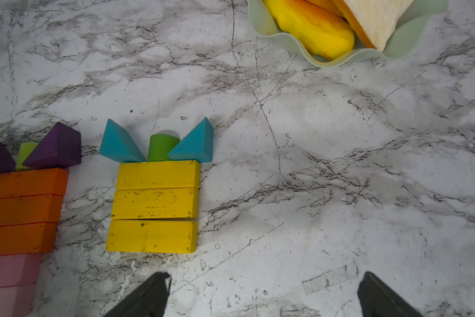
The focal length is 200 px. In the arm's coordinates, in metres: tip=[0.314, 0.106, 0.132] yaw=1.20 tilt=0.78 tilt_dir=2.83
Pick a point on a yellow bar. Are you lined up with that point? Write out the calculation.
Yellow bar: pixel (133, 235)
Spot straight below the gripper: (272, 264)
Error right in the image ≈ -0.145 m
Error up in the image ≈ 0.025 m
Image right, in the arm's axes = (cos(yaw), sin(yaw)) = (cos(1.20), sin(1.20)) = (0.362, 0.932)
Image up, in the arm's axes = (-sin(yaw), cos(yaw)) = (-0.932, 0.362)
Move = error right · image right + error up · image up = -0.145 · (0.362, 0.932) + 0.025 · (-0.932, 0.362) = (-0.076, -0.126) m
Target = tip + move = (0.314, 0.106) + (-0.076, -0.126) = (0.238, -0.020) m
Length of the move = √((-0.076)² + (-0.126)²) = 0.147 m
Lined up (within 0.02 m)? 0.147 ≥ 0.02, so no
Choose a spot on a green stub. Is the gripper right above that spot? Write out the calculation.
Green stub: pixel (163, 143)
Spot straight below the gripper: (272, 264)
Error right in the image ≈ -0.126 m
Error up in the image ≈ 0.123 m
Image right, in the arm's axes = (cos(yaw), sin(yaw)) = (cos(1.20), sin(1.20)) = (0.362, 0.932)
Image up, in the arm's axes = (-sin(yaw), cos(yaw)) = (-0.932, 0.362)
Move = error right · image right + error up · image up = -0.126 · (0.362, 0.932) + 0.123 · (-0.932, 0.362) = (-0.160, -0.073) m
Target = tip + move = (0.314, 0.106) + (-0.160, -0.073) = (0.154, 0.033) m
Length of the move = √((-0.160)² + (-0.073)²) = 0.176 m
Lined up (within 0.02 m)? 0.176 ≥ 0.02, so no
